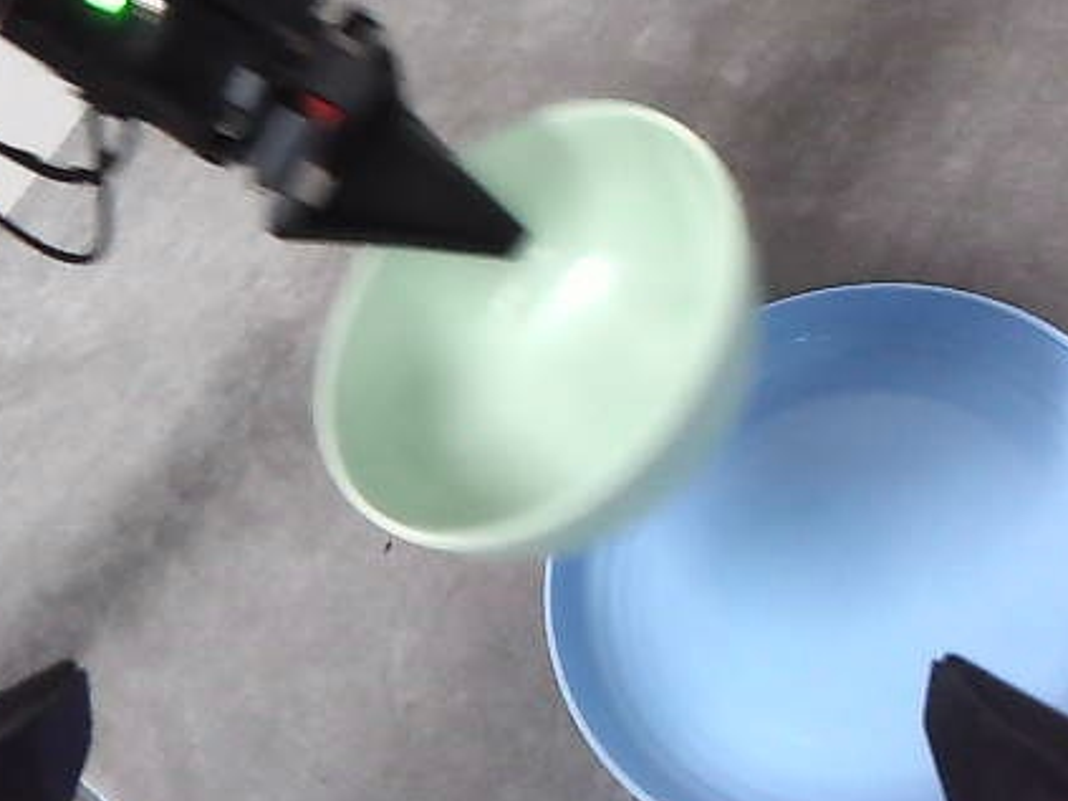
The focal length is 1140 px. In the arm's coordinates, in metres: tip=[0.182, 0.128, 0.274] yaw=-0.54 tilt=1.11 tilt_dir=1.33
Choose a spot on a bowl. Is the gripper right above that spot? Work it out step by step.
Bowl: pixel (523, 324)
Going straight down, the gripper lands: below the picture
Gap right in the picture: about -0.085 m
Gap up in the picture: about 0.216 m
Picture right, in the arm's axes = (cos(yaw), sin(yaw)) = (cos(-0.54), sin(-0.54)) = (0.858, -0.514)
Picture up, in the arm's axes = (-sin(yaw), cos(yaw)) = (0.514, 0.858)
Move = gap right * picture right + gap up * picture up = -0.085 * (0.858, -0.514) + 0.216 * (0.514, 0.858) = (0.038, 0.229) m
Goal = tip + move = (0.182, 0.128) + (0.038, 0.229) = (0.220, 0.357) m
Distance to move = sqrt(0.038^2 + 0.229^2) = 0.232 m
Lined up (within 0.02 m)? 0.232 >= 0.02, so no
